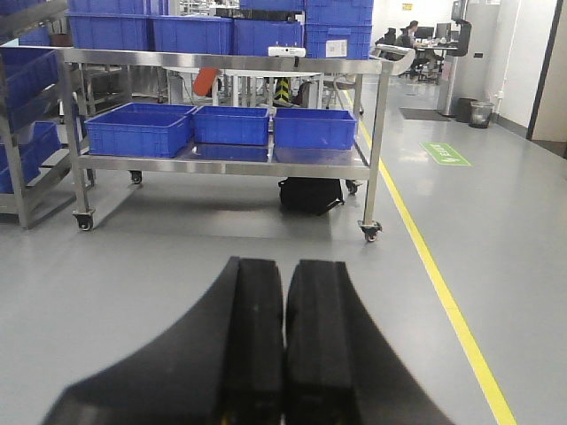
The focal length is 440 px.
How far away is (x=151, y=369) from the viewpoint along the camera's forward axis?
0.066m

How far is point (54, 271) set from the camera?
1.777 m

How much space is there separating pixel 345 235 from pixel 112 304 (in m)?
1.160

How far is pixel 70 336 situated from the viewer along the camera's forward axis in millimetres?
1428

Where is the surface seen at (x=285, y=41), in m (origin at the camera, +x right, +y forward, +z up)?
(0.032, 1.995, 0.688)

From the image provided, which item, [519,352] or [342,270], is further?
[519,352]

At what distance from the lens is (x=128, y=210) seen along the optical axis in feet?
7.751

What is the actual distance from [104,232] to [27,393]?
3.241 feet

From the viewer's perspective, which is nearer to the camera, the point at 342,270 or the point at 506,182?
the point at 342,270

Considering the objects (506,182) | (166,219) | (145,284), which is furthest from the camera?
(506,182)

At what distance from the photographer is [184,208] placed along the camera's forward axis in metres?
2.434

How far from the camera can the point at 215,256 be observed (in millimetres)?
1967

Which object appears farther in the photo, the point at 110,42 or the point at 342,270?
the point at 110,42

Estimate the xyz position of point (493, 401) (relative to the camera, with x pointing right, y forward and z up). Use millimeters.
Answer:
(624, 1290, -611)

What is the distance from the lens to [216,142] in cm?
238.9

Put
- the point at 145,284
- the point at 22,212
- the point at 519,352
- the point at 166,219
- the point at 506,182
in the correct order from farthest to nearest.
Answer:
the point at 506,182
the point at 166,219
the point at 22,212
the point at 145,284
the point at 519,352

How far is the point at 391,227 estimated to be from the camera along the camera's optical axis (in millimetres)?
2367

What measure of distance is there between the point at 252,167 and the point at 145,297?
0.746 meters

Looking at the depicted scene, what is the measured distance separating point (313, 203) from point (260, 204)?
0.317 metres

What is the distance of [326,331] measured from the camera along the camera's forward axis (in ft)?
0.269

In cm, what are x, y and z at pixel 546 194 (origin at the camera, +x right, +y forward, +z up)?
(182.0, 302.1, -1.3)

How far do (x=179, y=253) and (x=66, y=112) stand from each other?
0.802m

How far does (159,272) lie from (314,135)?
1087mm
